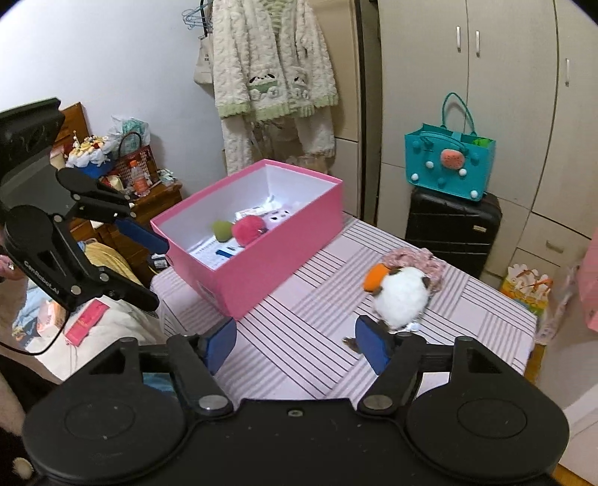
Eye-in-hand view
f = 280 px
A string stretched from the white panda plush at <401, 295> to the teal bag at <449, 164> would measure 670 millimeters.
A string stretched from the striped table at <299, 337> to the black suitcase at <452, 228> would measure 783 millimeters.
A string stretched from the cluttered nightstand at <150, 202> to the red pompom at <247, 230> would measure 878 millimeters.
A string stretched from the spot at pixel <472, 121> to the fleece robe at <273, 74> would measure 782 millimeters.
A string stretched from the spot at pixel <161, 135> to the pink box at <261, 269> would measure 1375 millimeters.
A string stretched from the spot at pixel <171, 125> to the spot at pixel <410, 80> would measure 1258 millimeters.
